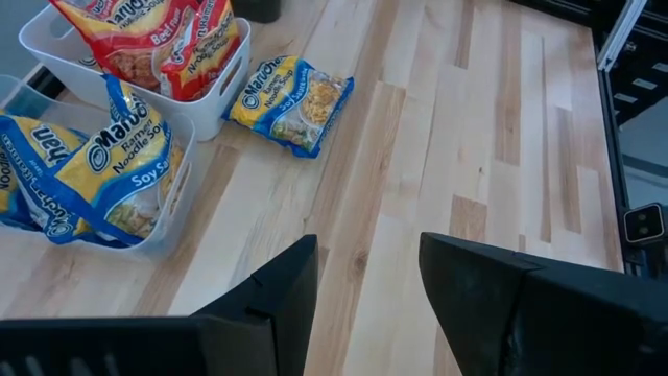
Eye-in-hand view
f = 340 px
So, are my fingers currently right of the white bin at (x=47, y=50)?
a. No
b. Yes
b.
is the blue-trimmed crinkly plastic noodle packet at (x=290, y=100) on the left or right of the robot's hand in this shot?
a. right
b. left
b.
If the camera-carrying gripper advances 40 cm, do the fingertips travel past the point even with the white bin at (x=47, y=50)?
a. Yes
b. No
a.
